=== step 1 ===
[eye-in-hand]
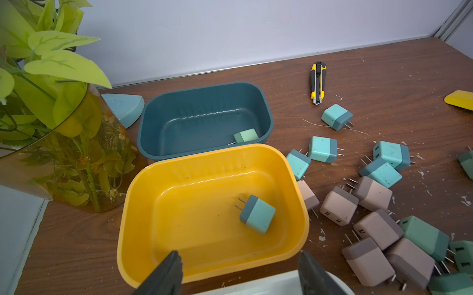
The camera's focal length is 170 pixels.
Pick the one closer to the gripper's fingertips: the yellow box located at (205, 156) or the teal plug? teal plug
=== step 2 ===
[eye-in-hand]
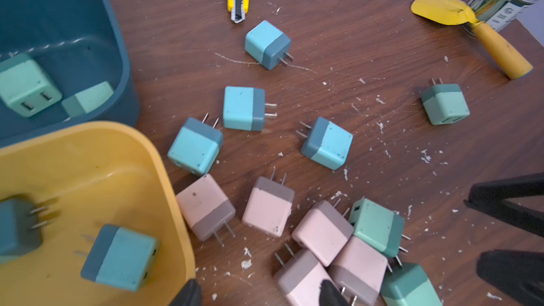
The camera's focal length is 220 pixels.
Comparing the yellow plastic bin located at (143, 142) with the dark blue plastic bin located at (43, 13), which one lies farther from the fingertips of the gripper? dark blue plastic bin
